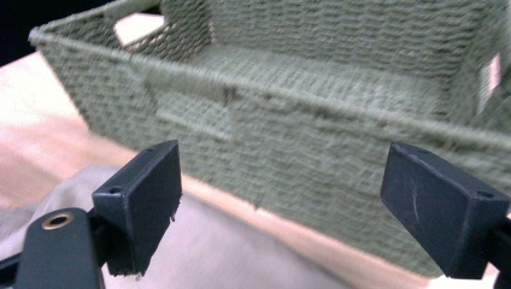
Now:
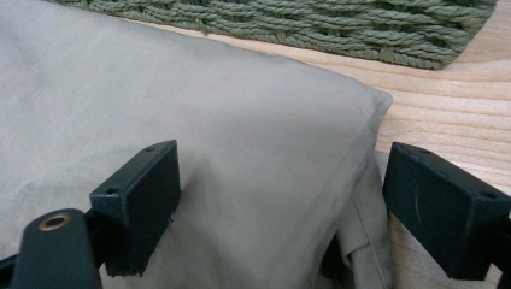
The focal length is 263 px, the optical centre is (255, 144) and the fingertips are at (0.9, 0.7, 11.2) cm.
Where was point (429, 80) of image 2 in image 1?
[421, 286]
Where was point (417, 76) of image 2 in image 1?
[412, 280]
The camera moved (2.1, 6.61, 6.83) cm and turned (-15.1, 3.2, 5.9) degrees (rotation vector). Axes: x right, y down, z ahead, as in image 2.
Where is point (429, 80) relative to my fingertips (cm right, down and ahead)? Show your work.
In image 1: (421, 286)
Lens distortion: small
With the camera's turn undone = (421, 286) rotated by (15.1, -3.2, -5.9) degrees = (397, 189)
Parallax in y = 189 - 80 = 109 px
Pixels from centre = 189 - 144 = 45 px
Depth = (focal length * move down - pixels from centre * move ahead) / parallax = (263 * 6.61 - 45 * 6.83) / 109 = (1738.43 - 307.35) / 109 = 1431.08 / 109 = 13.1 cm
Right of the camera = (x - centre x) * depth / focal length = (429 - 255) * 13.1 / 263 = 8.7 cm
Down from the camera = (y - centre y) * depth / focal length = (80 - 144) * 13.1 / 263 = -3.2 cm
Offset = (right, down, depth) - fingertips = (8.7, -3.2, 13.1) - (0.9, 0.7, 11.2) = (7.8, -3.9, 1.9) cm
Is that point where the fingertips would close? no
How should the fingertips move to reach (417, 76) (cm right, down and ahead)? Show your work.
In image 1: (412, 280)
Lens distortion: small
With the camera's turn undone = (412, 280) rotated by (15.1, -3.2, -5.9) degrees = (389, 185)
Parallax in y = 185 - 76 = 109 px
Pixels from centre = 185 - 144 = 41 px
Depth = (focal length * move down - pixels from centre * move ahead) / parallax = (263 * 6.61 - 41 * 6.83) / 109 = (1738.43 - 280.03) / 109 = 1458.4 / 109 = 13.4 cm
Right of the camera ~ 8.4 cm
Down from the camera ~ -3.5 cm
Offset = (right, down, depth) - fingertips = (8.4, -3.5, 13.4) - (0.9, 0.7, 11.2) = (7.5, -4.2, 2.2) cm
Is that point where the fingertips would close? no
